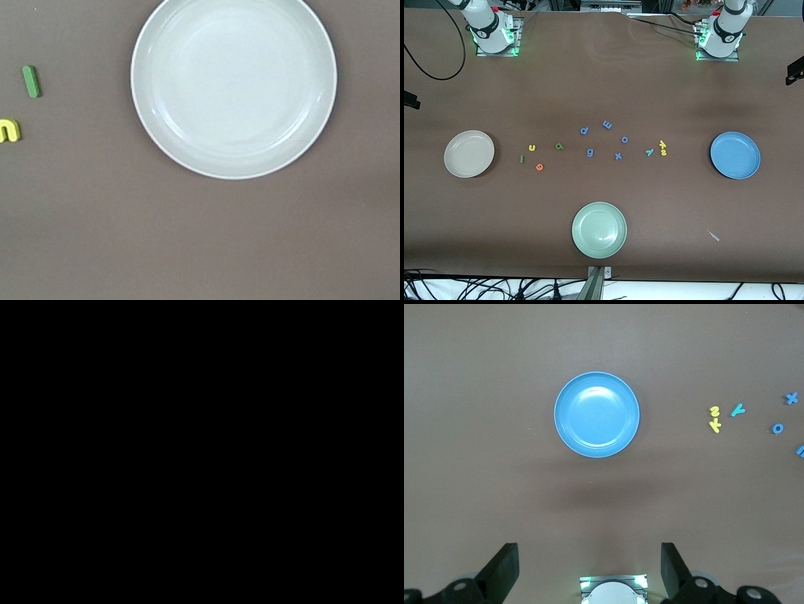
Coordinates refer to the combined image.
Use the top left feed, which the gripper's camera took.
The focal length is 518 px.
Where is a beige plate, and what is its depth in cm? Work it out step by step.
Location: (233, 78)
Edges: (131, 77), (338, 77)
Apparent size = 338 − 131 = 207 px
Real size ≈ 20.0 cm
Distance = focal length × real size / apparent size = 518 × 20.0 / 207 = 50.0 cm
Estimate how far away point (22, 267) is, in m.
0.590
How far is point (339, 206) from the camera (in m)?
0.563
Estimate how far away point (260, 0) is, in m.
0.489
